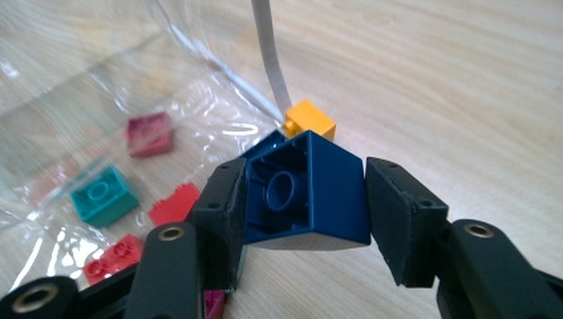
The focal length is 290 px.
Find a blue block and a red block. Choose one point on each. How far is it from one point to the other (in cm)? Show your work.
Blue block: at (104, 200), depth: about 19.1 cm
Red block: at (170, 209), depth: about 17.0 cm
Difference in the image plane: about 5.2 cm
Depth difference = 19.1 - 17.0 = 2.1 cm
Distance = sqrt(difference in the image plane^2 + depth difference^2) = sqrt(5.2^2 + 2.1^2) = 5.6 cm
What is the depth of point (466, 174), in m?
0.202
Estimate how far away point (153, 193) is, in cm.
21.2
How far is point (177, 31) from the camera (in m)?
0.310
